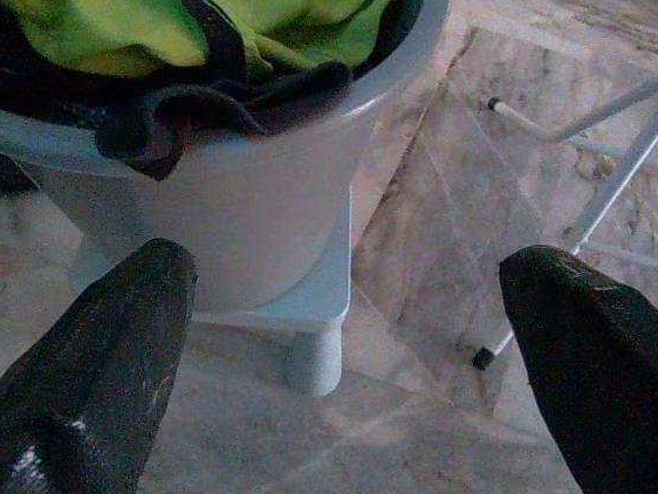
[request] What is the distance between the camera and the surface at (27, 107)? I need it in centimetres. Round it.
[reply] 20
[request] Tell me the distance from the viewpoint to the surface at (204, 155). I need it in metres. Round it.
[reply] 0.18
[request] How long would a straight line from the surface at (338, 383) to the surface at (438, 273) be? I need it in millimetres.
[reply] 264
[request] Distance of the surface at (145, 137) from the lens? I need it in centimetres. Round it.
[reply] 14
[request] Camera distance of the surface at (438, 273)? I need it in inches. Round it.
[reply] 33
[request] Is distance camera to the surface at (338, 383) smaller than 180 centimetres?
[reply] Yes.
